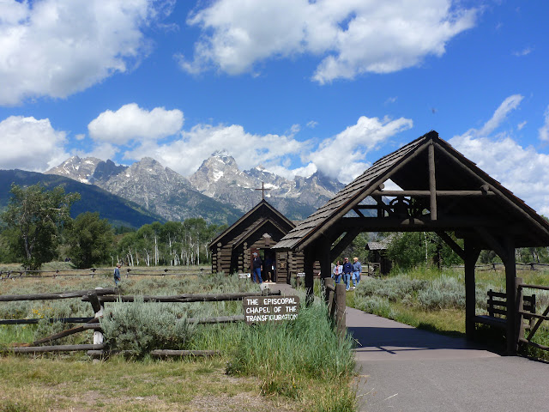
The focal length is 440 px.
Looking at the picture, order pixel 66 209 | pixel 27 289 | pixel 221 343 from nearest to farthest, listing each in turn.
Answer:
pixel 221 343
pixel 27 289
pixel 66 209

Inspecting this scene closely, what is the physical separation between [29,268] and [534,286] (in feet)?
208

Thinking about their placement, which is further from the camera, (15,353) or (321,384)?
(15,353)

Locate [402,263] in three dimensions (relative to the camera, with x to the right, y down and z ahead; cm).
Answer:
(923, 417, 3203)

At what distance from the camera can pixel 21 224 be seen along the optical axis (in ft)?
206

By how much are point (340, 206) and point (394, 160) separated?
157 cm

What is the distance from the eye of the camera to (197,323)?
28.7 ft

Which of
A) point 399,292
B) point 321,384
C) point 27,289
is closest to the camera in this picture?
point 321,384

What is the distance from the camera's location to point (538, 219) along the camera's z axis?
878 centimetres

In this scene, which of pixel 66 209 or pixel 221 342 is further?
pixel 66 209

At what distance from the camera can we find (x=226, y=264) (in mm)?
29969

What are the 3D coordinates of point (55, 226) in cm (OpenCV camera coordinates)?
(-3171, 292, 6438)

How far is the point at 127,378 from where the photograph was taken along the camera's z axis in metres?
7.09

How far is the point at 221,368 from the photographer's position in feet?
25.0

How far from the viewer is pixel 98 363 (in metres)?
8.12

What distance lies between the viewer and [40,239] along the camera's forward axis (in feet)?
210

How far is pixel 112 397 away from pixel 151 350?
7.51 ft

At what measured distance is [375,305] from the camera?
16047 mm

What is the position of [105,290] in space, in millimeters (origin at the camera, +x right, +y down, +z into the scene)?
(-3445, 1727, 9094)

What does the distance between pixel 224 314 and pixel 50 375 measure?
3692 millimetres

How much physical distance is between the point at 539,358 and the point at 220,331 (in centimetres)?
611

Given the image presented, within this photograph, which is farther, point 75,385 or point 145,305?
point 145,305

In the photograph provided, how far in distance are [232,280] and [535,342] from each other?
18740 millimetres
